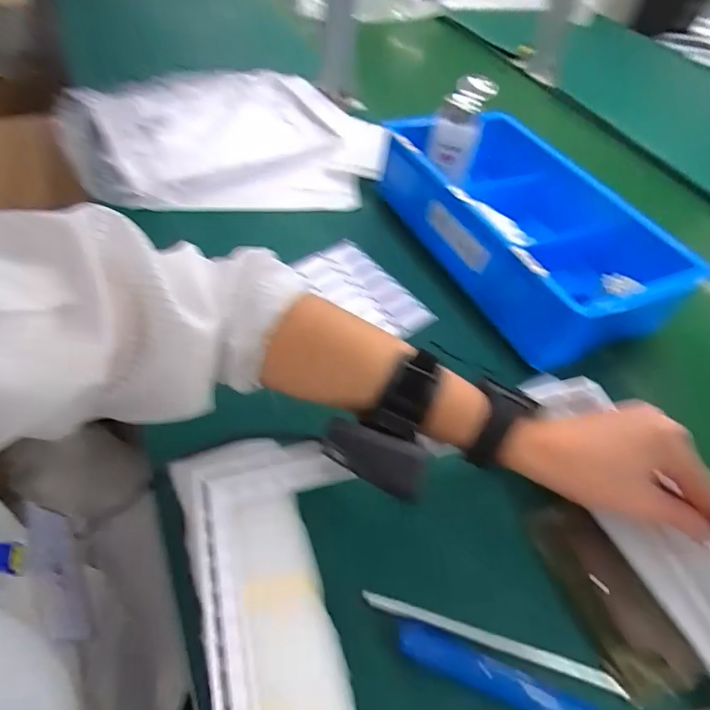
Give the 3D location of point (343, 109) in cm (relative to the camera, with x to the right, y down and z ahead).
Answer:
(-2.0, -41.8, 79.1)

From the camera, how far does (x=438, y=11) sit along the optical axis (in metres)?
1.213

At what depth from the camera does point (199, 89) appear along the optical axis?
78.7cm

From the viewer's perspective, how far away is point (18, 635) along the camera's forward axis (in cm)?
24.9

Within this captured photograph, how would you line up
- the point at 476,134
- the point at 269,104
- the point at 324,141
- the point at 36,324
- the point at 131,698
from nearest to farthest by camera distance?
the point at 36,324 → the point at 131,698 → the point at 476,134 → the point at 324,141 → the point at 269,104

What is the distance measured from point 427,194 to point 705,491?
0.399 meters

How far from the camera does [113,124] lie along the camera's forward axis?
699 mm

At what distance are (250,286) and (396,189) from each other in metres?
0.374

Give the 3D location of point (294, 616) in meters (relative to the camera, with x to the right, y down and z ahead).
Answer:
(-0.039, 0.166, 0.295)

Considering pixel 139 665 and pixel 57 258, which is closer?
pixel 57 258

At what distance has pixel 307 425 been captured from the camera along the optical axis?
322 millimetres

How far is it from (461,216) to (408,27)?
0.928 metres

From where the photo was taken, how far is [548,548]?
355 mm

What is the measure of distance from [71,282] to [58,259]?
1.5 centimetres

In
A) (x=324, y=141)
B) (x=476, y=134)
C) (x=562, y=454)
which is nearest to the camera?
(x=562, y=454)

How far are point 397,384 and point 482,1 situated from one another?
54.20 inches

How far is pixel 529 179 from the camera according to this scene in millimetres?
581

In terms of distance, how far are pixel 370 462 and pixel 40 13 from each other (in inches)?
57.40

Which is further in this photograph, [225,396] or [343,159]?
[343,159]

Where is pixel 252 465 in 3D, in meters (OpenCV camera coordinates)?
(-0.072, 0.078, 0.325)

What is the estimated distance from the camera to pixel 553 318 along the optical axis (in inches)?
16.79

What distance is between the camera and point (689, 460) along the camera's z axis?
0.285m

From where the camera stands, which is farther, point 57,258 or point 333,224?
point 333,224
